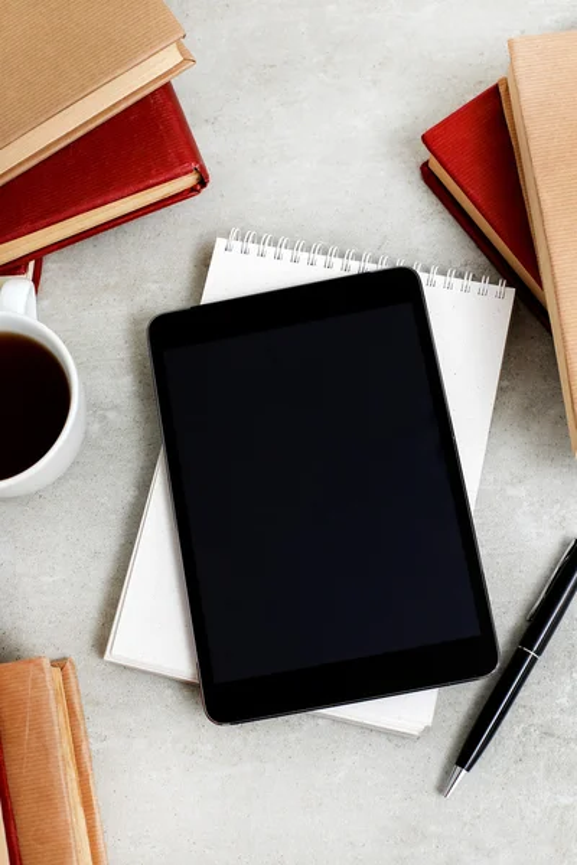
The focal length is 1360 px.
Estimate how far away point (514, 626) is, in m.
0.655
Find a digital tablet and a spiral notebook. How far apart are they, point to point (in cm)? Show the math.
Digital tablet: pixel (318, 498), depth ≈ 64.3 cm
Spiral notebook: pixel (469, 408), depth ≈ 66.2 cm
Difference in the image plane ≈ 8.5 cm
Depth difference = 66.2 − 64.3 = 1.9 cm
Straight-line distance = √(difference in the image plane² + depth difference²) = √(8.5² + 1.9²) = 8.7 cm
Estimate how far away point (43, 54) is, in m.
0.614
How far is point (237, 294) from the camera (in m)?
0.677
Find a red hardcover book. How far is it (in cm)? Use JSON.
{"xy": [486, 179], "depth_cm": 65.8}
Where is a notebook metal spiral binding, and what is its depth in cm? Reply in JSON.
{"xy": [355, 260], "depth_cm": 68.2}
